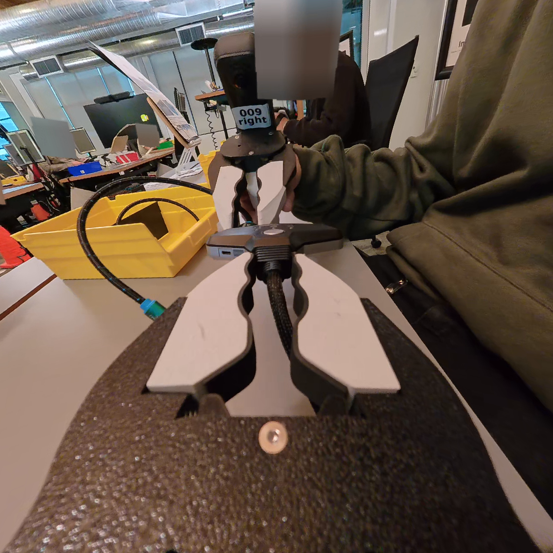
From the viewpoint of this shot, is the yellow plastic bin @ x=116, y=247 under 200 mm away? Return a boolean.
false
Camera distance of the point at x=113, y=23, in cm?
Depth: 421.7 cm.
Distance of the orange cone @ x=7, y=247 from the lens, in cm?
I'd estimate 249.6 cm.
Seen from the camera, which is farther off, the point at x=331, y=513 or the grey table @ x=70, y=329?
Looks like the grey table @ x=70, y=329.
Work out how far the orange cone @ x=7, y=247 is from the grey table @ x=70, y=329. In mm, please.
About 3409 mm.
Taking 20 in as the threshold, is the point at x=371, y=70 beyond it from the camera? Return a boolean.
true
